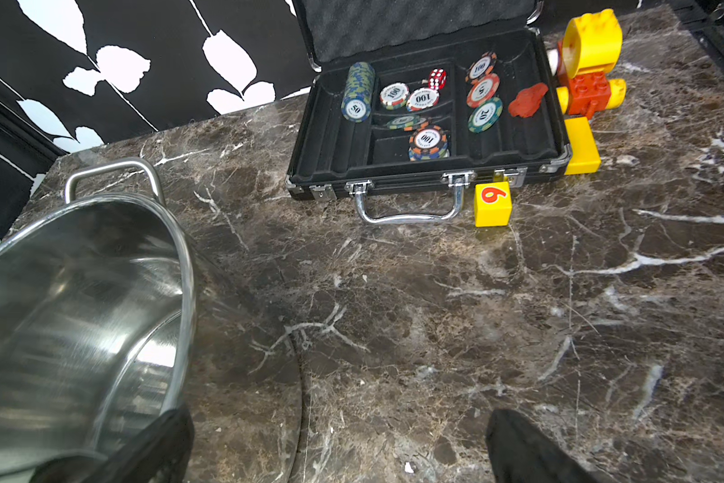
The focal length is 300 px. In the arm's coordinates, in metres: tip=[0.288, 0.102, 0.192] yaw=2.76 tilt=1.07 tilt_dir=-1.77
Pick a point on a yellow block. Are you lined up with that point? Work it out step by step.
Yellow block: pixel (491, 193)
Going straight down, the gripper lands at: (409, 444)
Offset right in the image ≈ 0.100 m
Offset up in the image ≈ 0.179 m
Image right, in the arm's axes = (cos(yaw), sin(yaw)) = (cos(2.76), sin(2.76)) = (-0.928, 0.372)
Image up, in the arm's axes = (-sin(yaw), cos(yaw)) = (-0.372, -0.928)
Move = offset right · image right + offset up · image up = 0.100 · (-0.928, 0.372) + 0.179 · (-0.372, -0.928) = (-0.159, -0.129) m
Target = tip + move = (0.288, 0.102) + (-0.159, -0.129) = (0.129, -0.027) m
Distance to move = √((-0.159)² + (-0.129)²) = 0.205 m
Lined up (within 0.02 m)? 0.205 ≥ 0.02, so no
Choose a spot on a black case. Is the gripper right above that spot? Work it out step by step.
Black case: pixel (347, 154)
Going straight down, the gripper lands at: (409, 444)
Offset right in the image ≈ -0.036 m
Offset up in the image ≈ 0.283 m
Image right, in the arm's axes = (cos(yaw), sin(yaw)) = (cos(2.76), sin(2.76)) = (-0.928, 0.372)
Image up, in the arm's axes = (-sin(yaw), cos(yaw)) = (-0.372, -0.928)
Move = offset right · image right + offset up · image up = -0.036 · (-0.928, 0.372) + 0.283 · (-0.372, -0.928) = (-0.072, -0.276) m
Target = tip + move = (0.288, 0.102) + (-0.072, -0.276) = (0.216, -0.174) m
Distance to move = √((-0.072)² + (-0.276)²) = 0.285 m
Lined up (within 0.02 m)? 0.285 ≥ 0.02, so no
